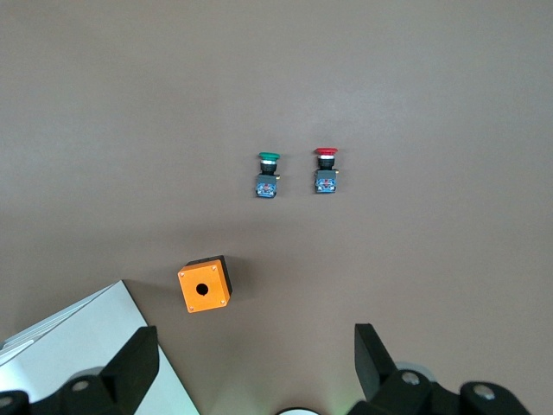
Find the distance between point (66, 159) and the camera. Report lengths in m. 0.628 m, roughly.
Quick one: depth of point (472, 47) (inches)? Roughly 22.4 in.
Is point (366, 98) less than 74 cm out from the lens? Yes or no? Yes.
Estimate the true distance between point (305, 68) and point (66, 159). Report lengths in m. Around 0.477 m.
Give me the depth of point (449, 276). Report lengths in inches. 24.8 in, roughly.
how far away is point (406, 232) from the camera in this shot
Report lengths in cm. 62.1 cm from the camera.
